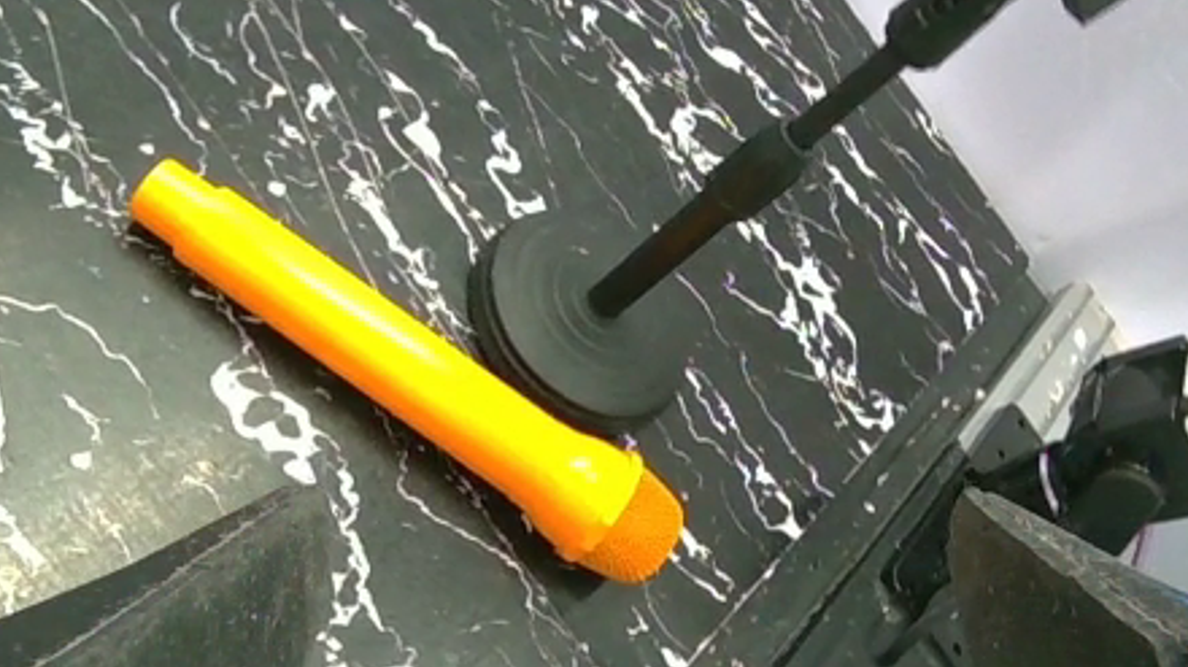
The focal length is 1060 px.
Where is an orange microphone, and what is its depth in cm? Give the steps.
Pixel: (608, 517)
Edge pixels: (158, 165), (667, 558)
Apparent span = √((667 - 158)² + (558 - 165)²) = 643 px
True span ≈ 23.3 cm
Depth = focal length × true span / apparent span = 1060 × 23.3 / 643 = 38.4 cm
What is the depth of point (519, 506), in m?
0.41
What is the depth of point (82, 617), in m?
0.09
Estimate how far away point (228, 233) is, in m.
0.37
